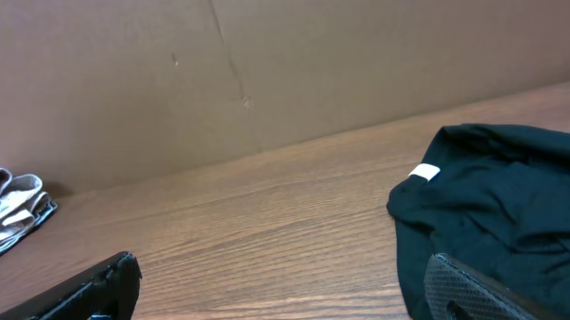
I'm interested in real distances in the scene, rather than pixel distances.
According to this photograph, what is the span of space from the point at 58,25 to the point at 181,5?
0.759 feet

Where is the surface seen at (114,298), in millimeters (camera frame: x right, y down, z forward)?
(-46, 37, 82)

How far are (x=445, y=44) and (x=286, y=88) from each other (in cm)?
29.4

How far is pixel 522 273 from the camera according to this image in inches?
9.72

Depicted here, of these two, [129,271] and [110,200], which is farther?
[110,200]

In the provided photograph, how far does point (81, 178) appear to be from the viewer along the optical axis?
713 mm

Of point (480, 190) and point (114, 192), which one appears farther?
point (114, 192)

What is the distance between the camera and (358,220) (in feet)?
1.253

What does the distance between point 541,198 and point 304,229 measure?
0.242m

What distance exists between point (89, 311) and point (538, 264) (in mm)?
308

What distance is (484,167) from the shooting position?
0.348 meters

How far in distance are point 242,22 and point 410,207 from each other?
0.408 meters

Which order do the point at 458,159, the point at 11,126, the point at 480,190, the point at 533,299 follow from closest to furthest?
the point at 533,299, the point at 480,190, the point at 458,159, the point at 11,126

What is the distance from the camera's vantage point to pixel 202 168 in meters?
0.663

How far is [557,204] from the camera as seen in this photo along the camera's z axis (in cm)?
26.6

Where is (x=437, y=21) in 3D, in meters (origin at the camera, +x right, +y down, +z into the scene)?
(0.262, -0.239, 0.524)

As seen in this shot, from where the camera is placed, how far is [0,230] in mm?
572

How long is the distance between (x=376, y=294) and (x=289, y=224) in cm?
15.5

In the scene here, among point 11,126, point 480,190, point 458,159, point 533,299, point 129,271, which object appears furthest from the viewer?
point 11,126

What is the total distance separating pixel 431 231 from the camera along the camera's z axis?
290 millimetres

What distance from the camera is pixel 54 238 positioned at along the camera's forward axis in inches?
22.25

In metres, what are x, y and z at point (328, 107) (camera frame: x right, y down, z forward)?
(0.085, -0.104, 0.605)

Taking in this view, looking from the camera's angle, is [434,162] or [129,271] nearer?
[129,271]
